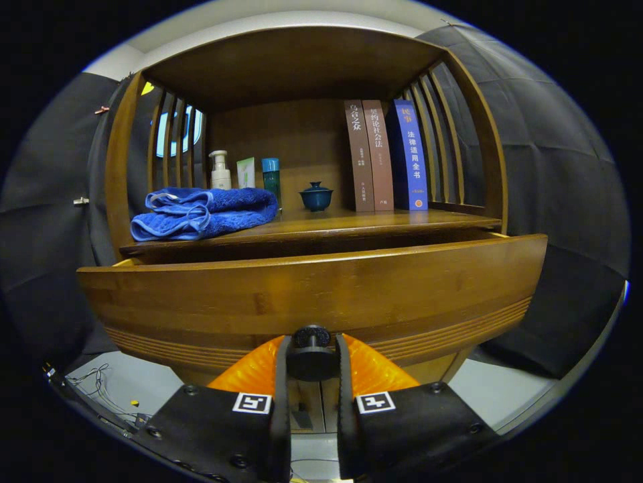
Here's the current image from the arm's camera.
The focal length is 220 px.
Give the depth of the spot at (429, 133) relative to the camera. Answer in inches. Reply in plain English.
The spot at (429, 133) lies at roughly 15.4 inches from the camera.

Checking: how far is the little lidded cup @ (316, 197) from my camera right now in inches? Reply in plain English.
The estimated depth of the little lidded cup @ (316, 197) from the camera is 17.1 inches.

Is the spot at (284, 333) nearer than 9 inches to the camera or not?
Yes

Distance from camera: which is greater, the spot at (334, 221) or the spot at (411, 323)? Reply in plain English.
Of the spot at (334, 221) and the spot at (411, 323), the one farther from the camera is the spot at (334, 221).

Is the spot at (165, 212) in front of the spot at (138, 314), as seen from the camera?
No

Give me the direct distance from the spot at (411, 323) to the little lidded cup @ (316, 197). Answer in inches. Reply in plain English.
The straight-line distance between the spot at (411, 323) and the little lidded cup @ (316, 197) is 13.5 inches.

Taking 2.8 inches as the threshold, is the spot at (463, 270) beyond it from the camera?
Yes

